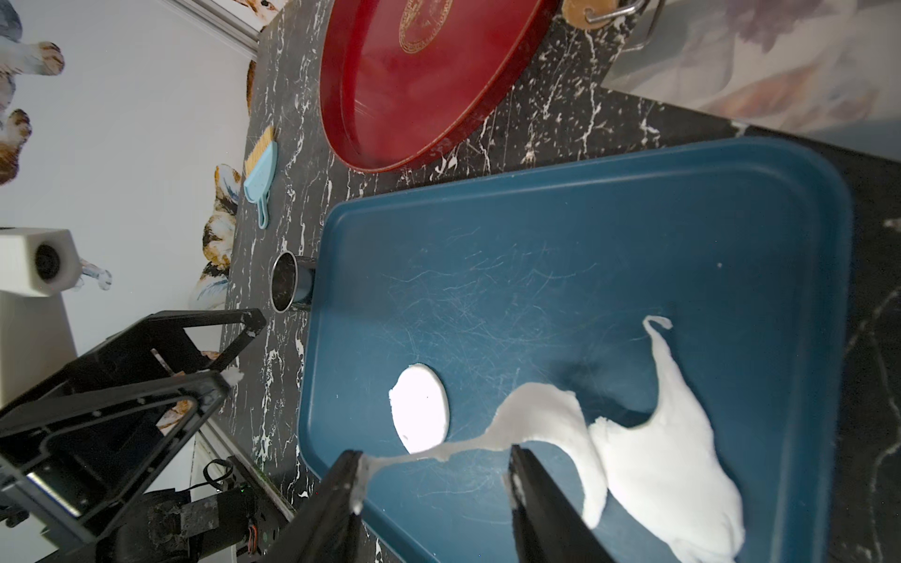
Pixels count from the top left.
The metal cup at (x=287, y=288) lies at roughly 39.3cm from the camera.
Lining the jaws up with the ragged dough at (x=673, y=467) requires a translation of 10.8cm right and 4.7cm down.
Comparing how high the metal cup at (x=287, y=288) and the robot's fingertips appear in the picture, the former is higher.
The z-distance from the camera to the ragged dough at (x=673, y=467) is 14.4cm.
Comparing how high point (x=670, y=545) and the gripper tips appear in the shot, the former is lower.
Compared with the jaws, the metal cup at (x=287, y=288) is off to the left.
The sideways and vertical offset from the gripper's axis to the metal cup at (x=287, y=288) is 18.8cm left and 9.1cm down.
